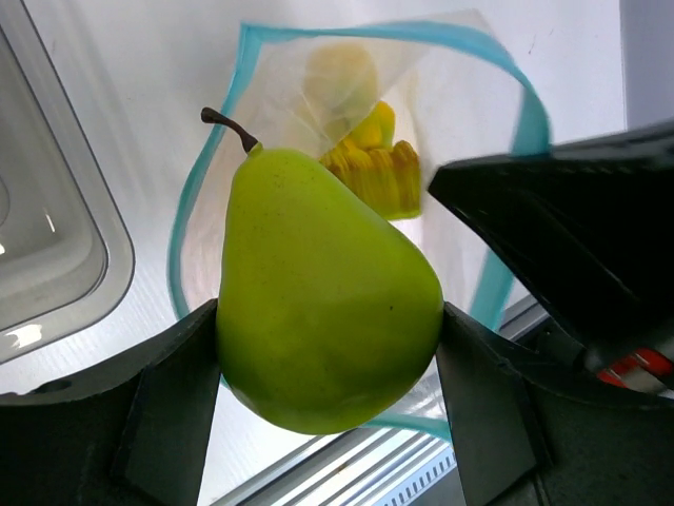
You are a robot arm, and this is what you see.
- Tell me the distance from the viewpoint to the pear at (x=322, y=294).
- 11.5 cm
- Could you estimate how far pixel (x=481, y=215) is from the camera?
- 15.2 cm
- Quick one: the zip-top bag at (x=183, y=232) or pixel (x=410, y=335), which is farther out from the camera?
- the zip-top bag at (x=183, y=232)
